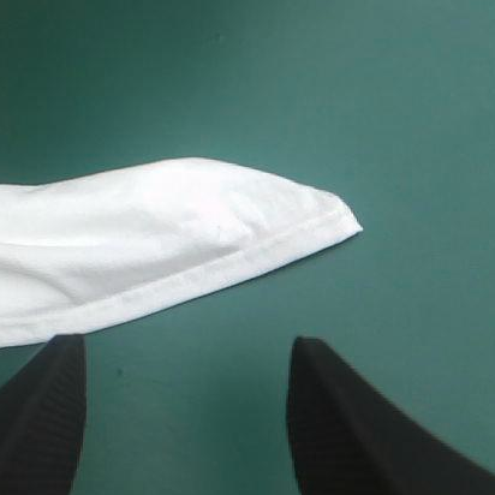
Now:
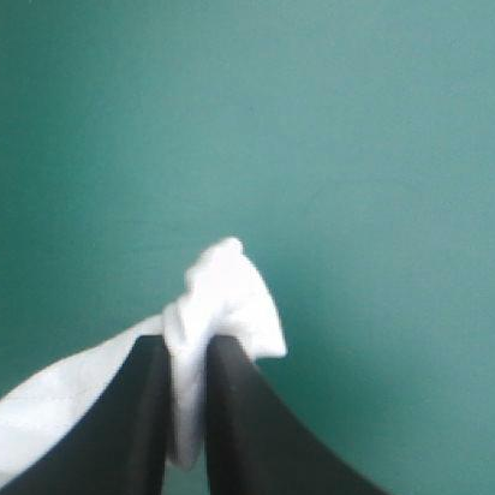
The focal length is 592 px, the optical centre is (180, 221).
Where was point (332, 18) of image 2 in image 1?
[320, 160]
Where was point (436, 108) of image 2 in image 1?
[367, 211]
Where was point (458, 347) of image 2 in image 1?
[367, 330]
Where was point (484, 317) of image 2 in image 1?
[381, 316]
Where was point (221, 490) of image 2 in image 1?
on the gripper
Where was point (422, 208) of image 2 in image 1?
[356, 259]
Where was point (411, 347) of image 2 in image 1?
[344, 328]
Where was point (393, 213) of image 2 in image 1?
[341, 260]
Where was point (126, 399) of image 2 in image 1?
on the gripper
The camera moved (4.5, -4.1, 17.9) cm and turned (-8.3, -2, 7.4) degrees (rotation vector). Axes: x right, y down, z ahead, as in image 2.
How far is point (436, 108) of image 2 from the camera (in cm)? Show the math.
Match in image 1: (367, 211)
Lens distortion: small
Without the rotation = (367, 211) rotated by (8.3, 2, -7.4) degrees = (385, 98)
Disparity in x = 385 - 436 = -51 px
Pixels from centre = 385 - 180 = 205 px
Depth = (focal length * move right - pixels from centre * move ahead) / disparity = (592 * 4.5 - 205 * 17.9) / (-51) = (2664 - 3669.5) / (-51) = -1005.5 / (-51) = 19.7 cm
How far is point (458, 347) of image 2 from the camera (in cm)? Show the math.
Match in image 1: (367, 330)
Lens distortion: small
Without the rotation = (367, 330) rotated by (8.3, 2, -7.4) degrees = (394, 218)
Disparity in y = 218 - 347 = -129 px
Pixels from centre = 218 - 221 = -3 px
Depth = (focal length * move down - pixels from centre * move ahead) / disparity = (592 * (-4.1) - (-3) * 17.9) / (-129) = (-2427.2 - (-53.7)) / (-129) = -2373.5 / (-129) = 18.4 cm
